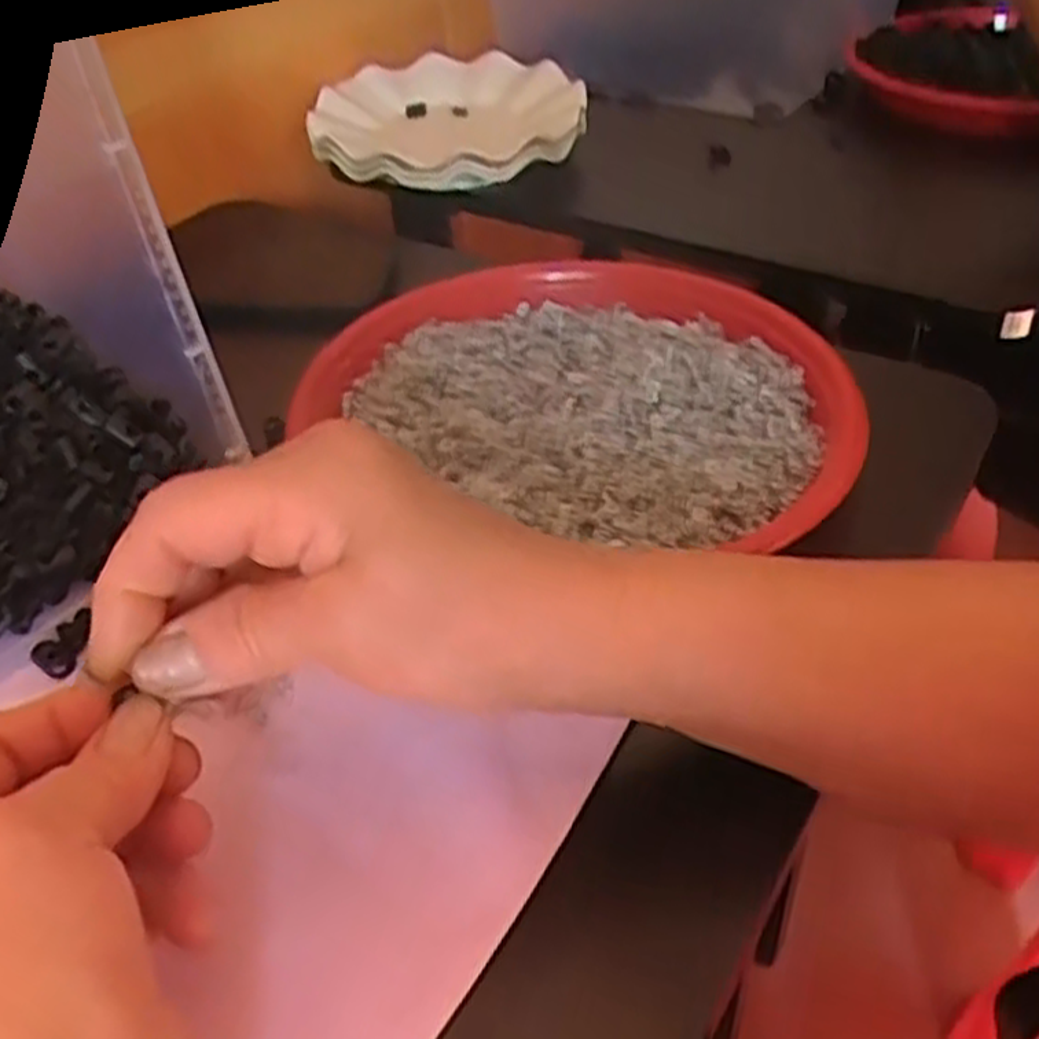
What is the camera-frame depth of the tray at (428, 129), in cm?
68.2
